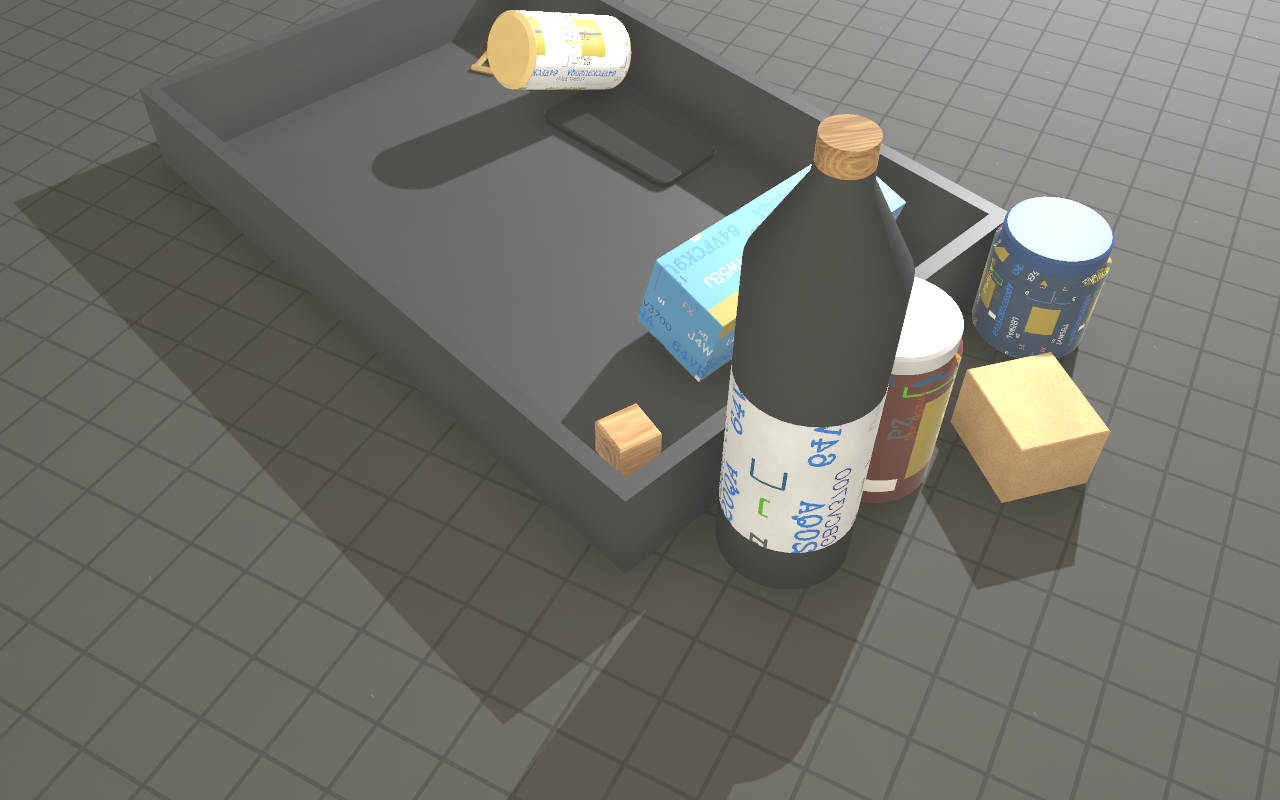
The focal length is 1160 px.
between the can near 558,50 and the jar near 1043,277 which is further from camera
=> the can
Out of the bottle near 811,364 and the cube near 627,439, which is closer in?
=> the bottle
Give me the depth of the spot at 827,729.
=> 671 mm
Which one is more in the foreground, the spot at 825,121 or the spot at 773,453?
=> the spot at 825,121
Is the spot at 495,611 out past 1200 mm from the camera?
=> no
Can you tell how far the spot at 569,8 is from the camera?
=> 1132 mm
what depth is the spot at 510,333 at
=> 887 mm
